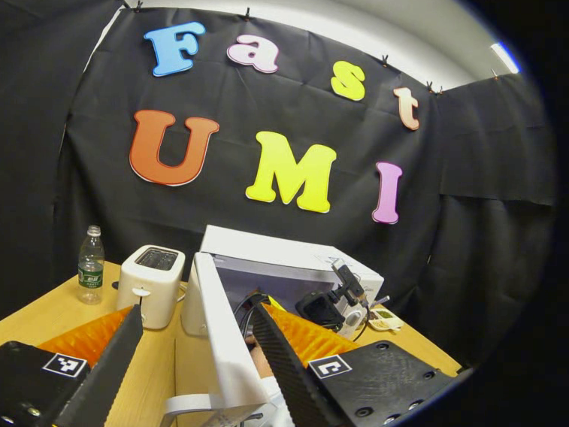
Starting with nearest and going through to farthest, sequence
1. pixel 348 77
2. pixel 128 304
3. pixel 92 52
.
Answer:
pixel 128 304, pixel 92 52, pixel 348 77

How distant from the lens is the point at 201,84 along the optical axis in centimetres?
74.6

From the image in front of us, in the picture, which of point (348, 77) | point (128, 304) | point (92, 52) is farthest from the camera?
point (348, 77)

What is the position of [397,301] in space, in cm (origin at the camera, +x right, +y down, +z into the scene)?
(63.7, 50.6, 110.4)

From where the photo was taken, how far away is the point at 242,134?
819mm

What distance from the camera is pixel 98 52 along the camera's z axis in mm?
500

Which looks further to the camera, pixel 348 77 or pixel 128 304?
pixel 348 77

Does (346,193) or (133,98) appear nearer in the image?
(133,98)

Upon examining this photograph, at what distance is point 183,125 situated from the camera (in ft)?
2.406

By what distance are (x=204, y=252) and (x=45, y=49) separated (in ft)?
2.765

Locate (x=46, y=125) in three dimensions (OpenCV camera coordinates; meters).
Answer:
(-0.689, -0.312, 0.409)

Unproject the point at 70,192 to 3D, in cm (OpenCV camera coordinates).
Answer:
(-70.6, -7.8, 56.6)

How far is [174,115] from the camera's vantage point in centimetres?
71.7

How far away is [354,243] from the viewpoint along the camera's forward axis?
3.197ft

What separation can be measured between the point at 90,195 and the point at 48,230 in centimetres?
21.7

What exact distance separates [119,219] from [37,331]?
526 millimetres

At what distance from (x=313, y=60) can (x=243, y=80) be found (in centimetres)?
37.7

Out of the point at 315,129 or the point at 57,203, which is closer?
the point at 57,203

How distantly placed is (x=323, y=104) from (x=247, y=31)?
0.520m

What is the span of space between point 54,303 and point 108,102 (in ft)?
2.482

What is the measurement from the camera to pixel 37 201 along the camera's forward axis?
447mm

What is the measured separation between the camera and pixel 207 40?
735 millimetres

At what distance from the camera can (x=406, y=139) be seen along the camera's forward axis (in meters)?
1.042
